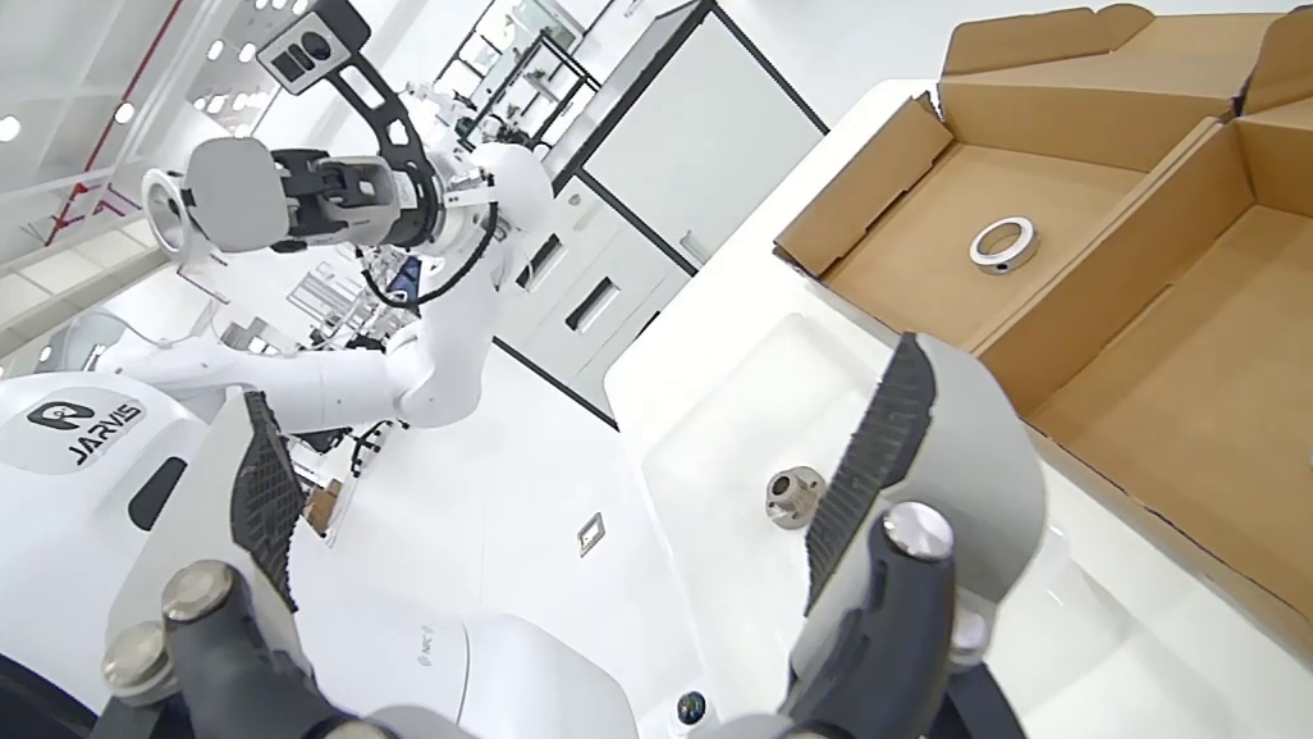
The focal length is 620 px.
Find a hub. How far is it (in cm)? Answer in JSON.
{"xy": [794, 491], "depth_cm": 49.9}
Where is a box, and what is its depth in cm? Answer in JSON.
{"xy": [1145, 308], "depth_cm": 37.7}
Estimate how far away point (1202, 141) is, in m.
0.339
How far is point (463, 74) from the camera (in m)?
5.579
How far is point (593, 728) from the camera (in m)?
0.513
